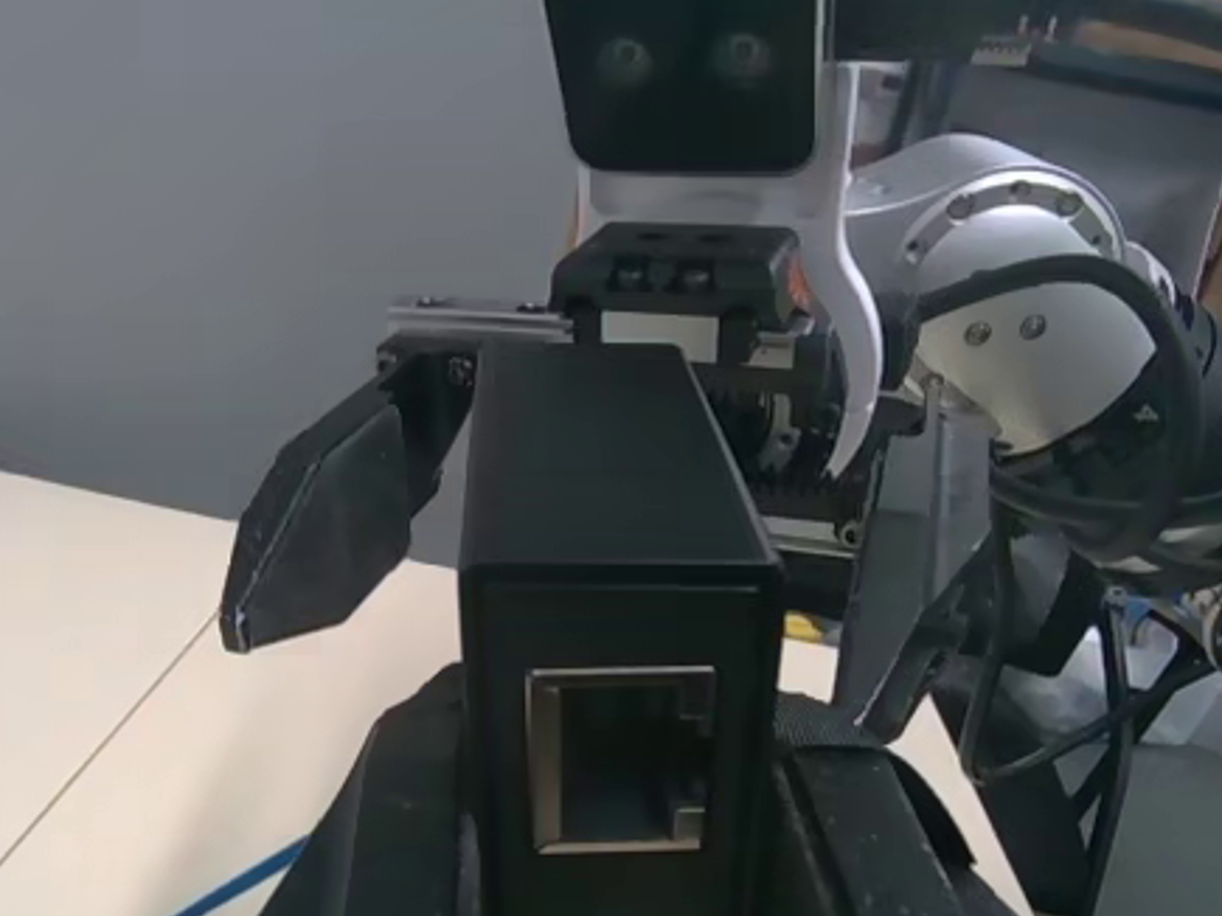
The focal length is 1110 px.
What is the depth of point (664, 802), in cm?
7.5
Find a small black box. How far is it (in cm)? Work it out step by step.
Location: (622, 574)
Opposite edges: (473, 760), (765, 760)
Span in pixels = 765 - 473 = 292 px
True span ≈ 2.0 cm
Distance = focal length * true span / span in pixels = 1110 * 2.0 / 292 = 7.6 cm
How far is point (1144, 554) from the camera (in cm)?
26.9
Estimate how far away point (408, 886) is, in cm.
6.7
